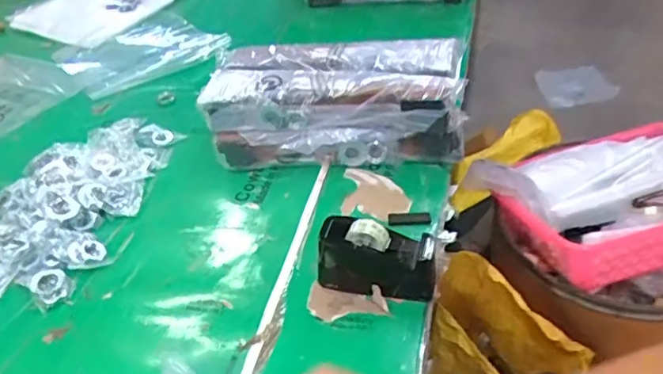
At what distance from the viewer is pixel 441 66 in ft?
2.34

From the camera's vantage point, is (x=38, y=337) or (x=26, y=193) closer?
(x=38, y=337)

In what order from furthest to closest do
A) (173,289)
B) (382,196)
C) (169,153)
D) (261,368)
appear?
1. (169,153)
2. (382,196)
3. (173,289)
4. (261,368)

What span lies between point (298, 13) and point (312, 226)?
576mm

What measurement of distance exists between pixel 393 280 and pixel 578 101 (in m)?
1.40

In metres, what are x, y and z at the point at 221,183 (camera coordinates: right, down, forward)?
(-0.137, -0.004, 0.733)

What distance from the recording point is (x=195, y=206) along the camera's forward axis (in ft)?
2.33

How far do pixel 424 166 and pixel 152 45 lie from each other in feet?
1.87

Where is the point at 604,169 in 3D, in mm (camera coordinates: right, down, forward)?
(385, -25, 826)

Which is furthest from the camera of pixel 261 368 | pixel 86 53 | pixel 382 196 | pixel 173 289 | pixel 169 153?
pixel 86 53

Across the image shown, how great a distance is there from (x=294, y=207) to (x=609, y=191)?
45.3 centimetres

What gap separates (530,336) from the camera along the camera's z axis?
0.79 m

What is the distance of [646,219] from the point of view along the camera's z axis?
28.47 inches

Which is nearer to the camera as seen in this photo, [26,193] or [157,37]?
[26,193]

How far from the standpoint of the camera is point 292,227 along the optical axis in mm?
668

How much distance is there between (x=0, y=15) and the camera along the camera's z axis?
3.797 ft

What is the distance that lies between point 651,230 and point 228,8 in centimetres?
80.2

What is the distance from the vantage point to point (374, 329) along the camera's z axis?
0.55 metres

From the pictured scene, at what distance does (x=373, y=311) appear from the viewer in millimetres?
563

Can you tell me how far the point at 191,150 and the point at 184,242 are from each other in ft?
0.53

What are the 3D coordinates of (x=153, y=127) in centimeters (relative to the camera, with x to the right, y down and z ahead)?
(-24.7, -8.2, 81.4)

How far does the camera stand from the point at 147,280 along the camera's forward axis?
0.62 meters
